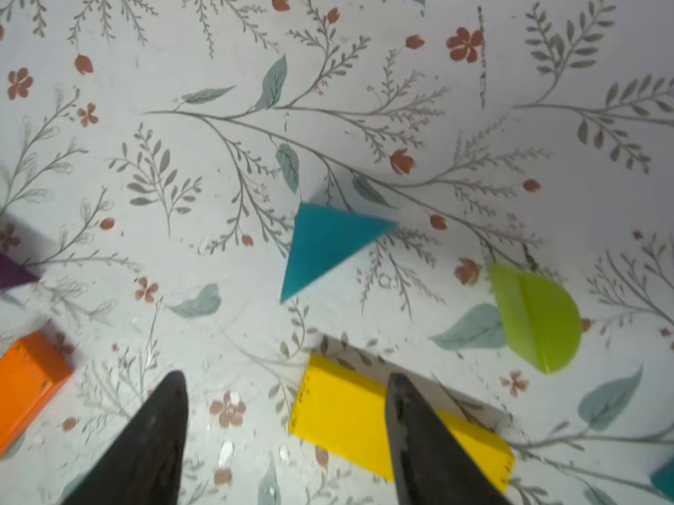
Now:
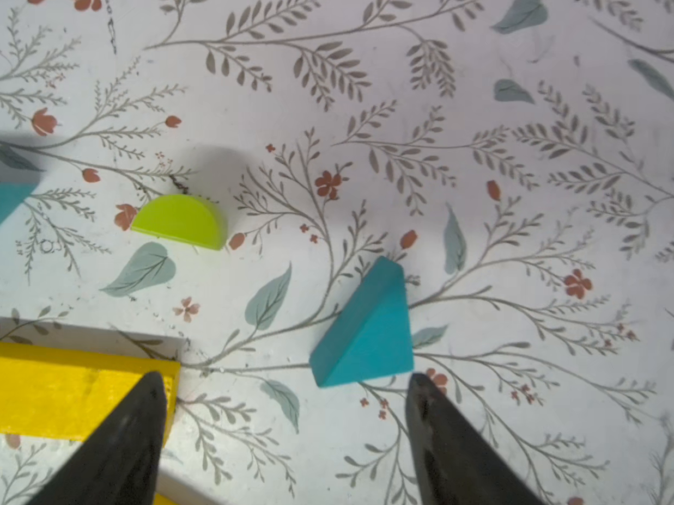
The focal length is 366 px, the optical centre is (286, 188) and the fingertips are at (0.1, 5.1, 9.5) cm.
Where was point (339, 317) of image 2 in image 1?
out of view
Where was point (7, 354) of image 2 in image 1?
[357, 382]
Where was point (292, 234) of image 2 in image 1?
[649, 336]
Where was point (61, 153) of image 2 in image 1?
[413, 195]
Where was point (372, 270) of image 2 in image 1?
out of view
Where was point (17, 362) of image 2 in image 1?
[364, 393]
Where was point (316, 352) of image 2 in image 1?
[663, 478]
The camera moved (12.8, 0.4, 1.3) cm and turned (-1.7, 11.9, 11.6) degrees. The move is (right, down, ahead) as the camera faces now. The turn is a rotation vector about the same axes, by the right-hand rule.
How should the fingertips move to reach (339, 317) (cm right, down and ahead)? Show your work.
In image 1: out of view, so can't triangulate
Estimated depth ~ 17.6 cm
Right of the camera ~ 2.6 cm
Down from the camera ~ 5.8 cm
From the fingertips = (right, down, depth) - fingertips = (2.6, 5.8, 17.6) - (0.1, 5.1, 9.5) = (2.5, 0.7, 8.1) cm
Between the fingers? no
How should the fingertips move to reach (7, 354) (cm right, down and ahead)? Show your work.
In image 1: (357, 382)
Lens distortion: small
With the camera's turn undone = (357, 382) rotated by (1.7, -11.9, -11.6) degrees = (315, 353)
Shift in x = 315 - 7 = 308 px
Pixels from centre = 315 - 286 = 29 px
Depth = (focal length * move right - pixels from centre * move ahead) / shift = (366 * 12.8 - 29 * 1.3) / 308 = (4684.8 - 37.7) / 308 = 4647.1 / 308 = 15.1 cm
Right of the camera ~ -11.5 cm
Down from the camera ~ 6.4 cm
From the fingertips = (right, down, depth) - fingertips = (-11.5, 6.4, 15.1) - (0.1, 5.1, 9.5) = (-11.6, 1.3, 5.6) cm
Between the fingers? no
